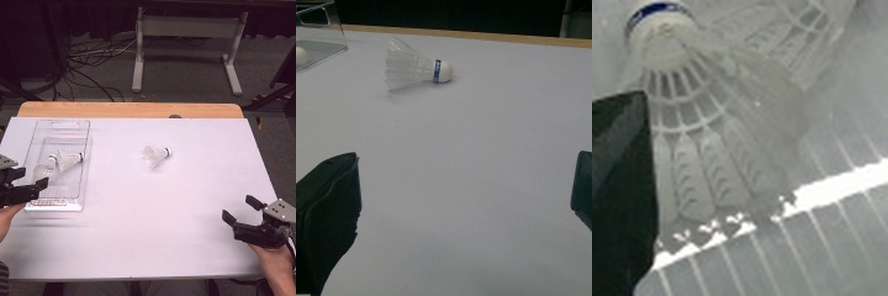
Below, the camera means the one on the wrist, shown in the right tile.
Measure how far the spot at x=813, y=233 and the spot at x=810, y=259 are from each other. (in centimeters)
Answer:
About 0.9 cm
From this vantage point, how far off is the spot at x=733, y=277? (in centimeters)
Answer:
About 20.4 cm
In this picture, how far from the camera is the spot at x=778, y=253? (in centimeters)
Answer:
About 20.7 cm
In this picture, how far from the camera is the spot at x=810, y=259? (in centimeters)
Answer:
About 20.6 cm
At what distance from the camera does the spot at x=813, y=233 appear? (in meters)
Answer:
About 0.211 m
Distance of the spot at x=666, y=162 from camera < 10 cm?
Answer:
No
